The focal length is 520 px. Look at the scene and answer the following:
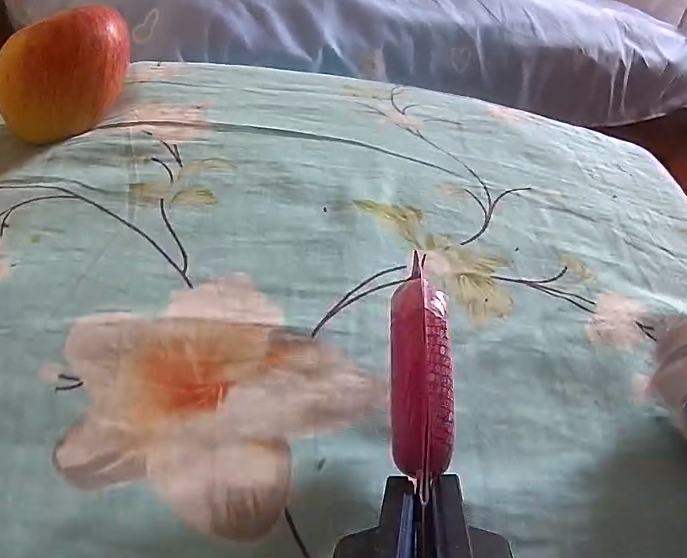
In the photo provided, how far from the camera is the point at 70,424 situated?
0.478 feet

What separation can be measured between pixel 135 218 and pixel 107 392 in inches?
3.83

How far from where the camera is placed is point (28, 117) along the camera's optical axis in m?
0.26

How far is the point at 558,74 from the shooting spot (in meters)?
0.75

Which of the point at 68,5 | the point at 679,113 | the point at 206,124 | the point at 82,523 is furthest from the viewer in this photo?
the point at 679,113

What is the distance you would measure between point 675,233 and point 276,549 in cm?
29.7

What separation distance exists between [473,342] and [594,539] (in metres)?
0.09

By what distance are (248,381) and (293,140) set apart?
0.17 m

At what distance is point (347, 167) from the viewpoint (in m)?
0.28

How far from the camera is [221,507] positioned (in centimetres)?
13.2

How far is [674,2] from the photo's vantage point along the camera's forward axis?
1398 mm

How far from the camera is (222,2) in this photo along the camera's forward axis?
43.6 cm

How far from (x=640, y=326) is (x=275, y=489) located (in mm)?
173

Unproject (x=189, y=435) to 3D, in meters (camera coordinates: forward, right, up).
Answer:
(0.149, -0.048, -0.046)

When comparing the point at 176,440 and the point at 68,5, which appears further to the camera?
the point at 68,5

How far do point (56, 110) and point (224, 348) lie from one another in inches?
7.80

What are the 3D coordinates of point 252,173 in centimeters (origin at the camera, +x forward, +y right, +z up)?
(26.3, -4.7, 5.5)

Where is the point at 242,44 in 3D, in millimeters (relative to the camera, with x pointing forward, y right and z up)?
(431, -95, 213)

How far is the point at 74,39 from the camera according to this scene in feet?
0.81

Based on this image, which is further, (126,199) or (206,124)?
(206,124)

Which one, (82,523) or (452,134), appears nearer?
(82,523)

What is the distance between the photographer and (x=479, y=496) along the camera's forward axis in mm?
141

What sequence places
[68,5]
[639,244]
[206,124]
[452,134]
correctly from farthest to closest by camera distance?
[68,5], [452,134], [206,124], [639,244]
